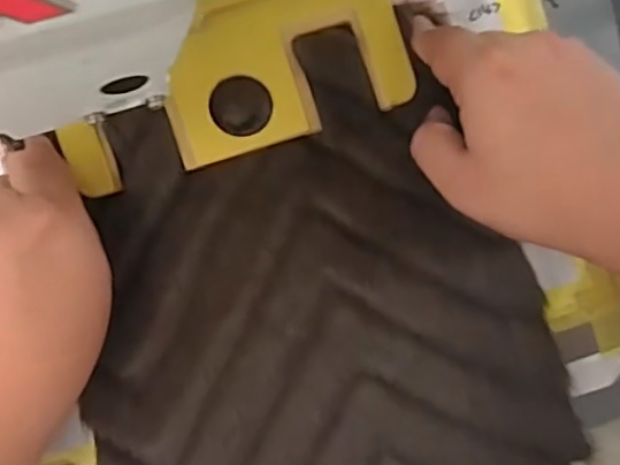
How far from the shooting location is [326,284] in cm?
33.3

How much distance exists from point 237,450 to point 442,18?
253 millimetres

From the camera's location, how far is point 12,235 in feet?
0.865

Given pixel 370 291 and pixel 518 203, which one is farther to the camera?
pixel 370 291

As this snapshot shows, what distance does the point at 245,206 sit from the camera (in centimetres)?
32.9

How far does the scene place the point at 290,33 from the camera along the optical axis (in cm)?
34.4

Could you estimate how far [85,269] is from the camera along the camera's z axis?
28.5 centimetres

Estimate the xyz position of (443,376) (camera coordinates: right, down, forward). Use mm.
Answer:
(70, 76, 331)

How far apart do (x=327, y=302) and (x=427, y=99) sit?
119mm

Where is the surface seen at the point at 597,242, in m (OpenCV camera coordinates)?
(0.130, 0.005, 0.289)

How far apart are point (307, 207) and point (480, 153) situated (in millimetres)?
91

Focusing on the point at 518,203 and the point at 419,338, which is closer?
the point at 518,203

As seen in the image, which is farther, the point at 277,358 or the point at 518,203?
the point at 277,358

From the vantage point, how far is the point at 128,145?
1.088 feet

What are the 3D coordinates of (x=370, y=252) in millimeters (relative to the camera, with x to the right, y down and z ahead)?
(32, 11, 336)

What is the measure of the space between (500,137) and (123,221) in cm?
18.5

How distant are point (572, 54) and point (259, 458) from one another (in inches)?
9.52

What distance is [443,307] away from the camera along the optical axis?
0.334 meters

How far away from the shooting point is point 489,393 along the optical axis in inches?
13.06

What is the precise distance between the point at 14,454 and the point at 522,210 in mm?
246

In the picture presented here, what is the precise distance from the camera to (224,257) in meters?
0.328
